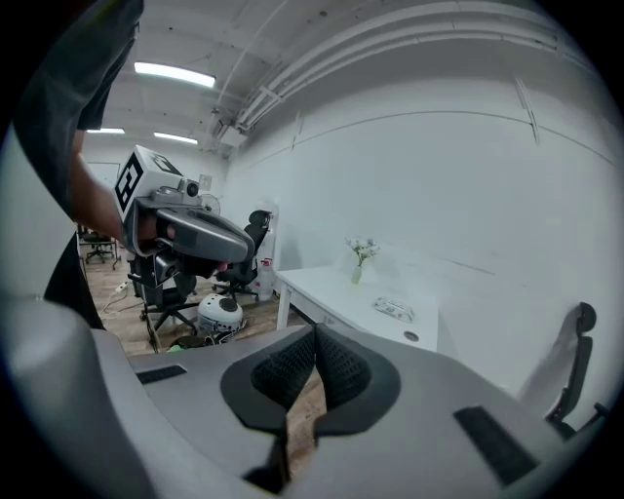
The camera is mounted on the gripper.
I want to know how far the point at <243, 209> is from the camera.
Roughly 341.6 centimetres
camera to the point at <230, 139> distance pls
Roughly 312.9 centimetres
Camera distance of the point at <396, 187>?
Roughly 106.0 centimetres
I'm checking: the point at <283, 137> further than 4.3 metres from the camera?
No
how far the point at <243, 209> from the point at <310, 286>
Roughly 329.1 centimetres
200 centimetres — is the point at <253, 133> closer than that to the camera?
No
